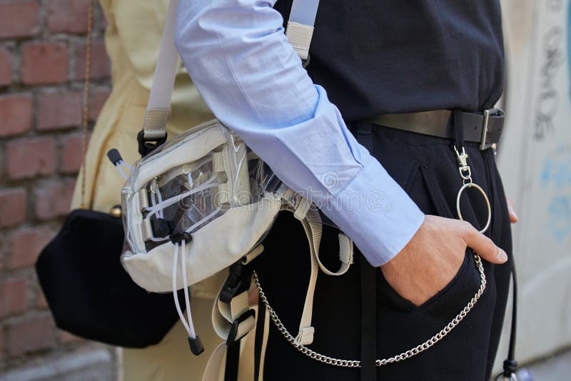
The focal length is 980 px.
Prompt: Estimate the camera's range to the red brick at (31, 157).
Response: 1.702 meters

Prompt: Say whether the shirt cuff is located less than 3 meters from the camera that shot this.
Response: yes

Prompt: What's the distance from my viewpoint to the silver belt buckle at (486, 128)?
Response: 1.205 meters

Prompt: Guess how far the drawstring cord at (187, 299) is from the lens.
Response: 1.111 meters

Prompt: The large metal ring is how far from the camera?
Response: 1.196 meters

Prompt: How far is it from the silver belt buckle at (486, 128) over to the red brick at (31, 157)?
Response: 0.849 meters

